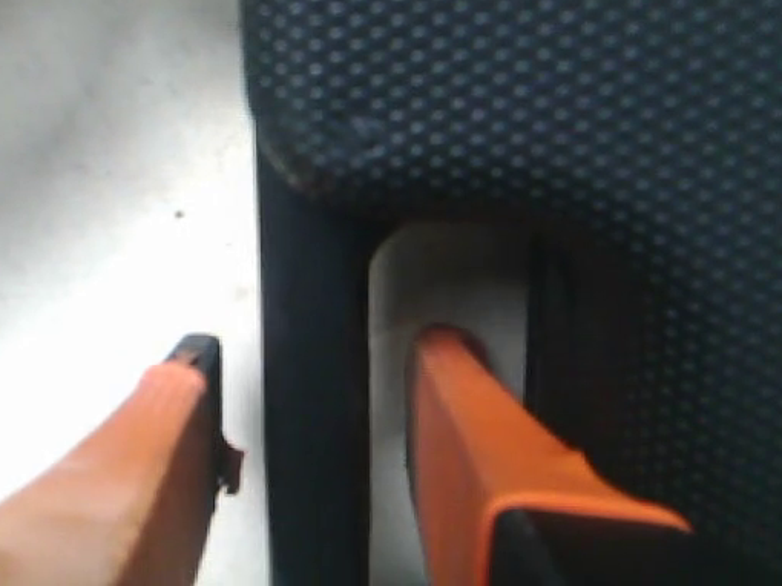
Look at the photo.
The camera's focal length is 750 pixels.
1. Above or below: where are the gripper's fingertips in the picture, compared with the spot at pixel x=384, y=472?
Above.
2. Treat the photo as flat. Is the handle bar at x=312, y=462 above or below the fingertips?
Below.
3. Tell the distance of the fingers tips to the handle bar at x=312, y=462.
1.2 centimeters.
